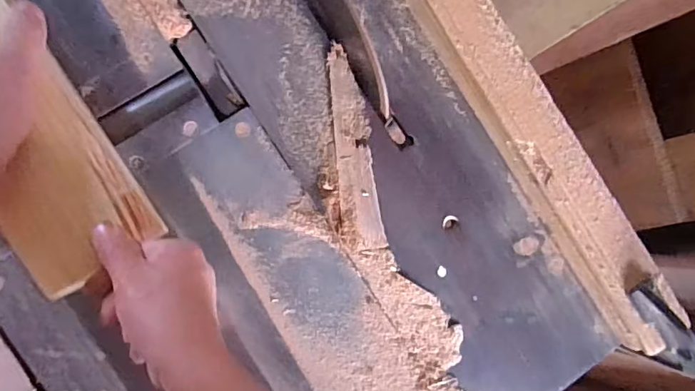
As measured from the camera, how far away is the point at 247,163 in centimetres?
43.7

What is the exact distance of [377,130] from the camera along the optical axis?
452mm

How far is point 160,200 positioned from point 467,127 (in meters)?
0.281

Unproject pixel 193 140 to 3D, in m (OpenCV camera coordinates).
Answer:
(-0.133, -0.047, 0.432)

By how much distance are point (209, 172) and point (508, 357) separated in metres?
0.320

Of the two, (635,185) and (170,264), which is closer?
(170,264)

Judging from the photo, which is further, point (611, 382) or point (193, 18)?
point (611, 382)

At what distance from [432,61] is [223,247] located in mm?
254

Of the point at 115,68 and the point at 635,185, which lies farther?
the point at 635,185

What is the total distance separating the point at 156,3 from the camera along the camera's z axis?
1.427 feet

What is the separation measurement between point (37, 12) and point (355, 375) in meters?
0.392

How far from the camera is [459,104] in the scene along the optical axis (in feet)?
1.522

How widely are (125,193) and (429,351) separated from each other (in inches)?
11.50

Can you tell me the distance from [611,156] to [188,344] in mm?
630

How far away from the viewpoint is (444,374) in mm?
452

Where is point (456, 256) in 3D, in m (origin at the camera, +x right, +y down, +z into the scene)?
(0.100, 0.056, 0.458)

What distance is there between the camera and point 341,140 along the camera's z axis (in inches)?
17.57

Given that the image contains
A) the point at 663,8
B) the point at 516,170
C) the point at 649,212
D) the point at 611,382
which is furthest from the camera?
the point at 611,382

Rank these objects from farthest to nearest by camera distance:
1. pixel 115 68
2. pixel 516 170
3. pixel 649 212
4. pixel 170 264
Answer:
pixel 649 212 > pixel 516 170 > pixel 115 68 > pixel 170 264

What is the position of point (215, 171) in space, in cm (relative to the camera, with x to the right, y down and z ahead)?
(-11.4, -2.1, 43.2)

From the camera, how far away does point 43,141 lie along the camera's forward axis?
373 millimetres

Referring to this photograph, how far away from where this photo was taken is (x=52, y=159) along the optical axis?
376mm

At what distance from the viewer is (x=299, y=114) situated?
44.4 centimetres
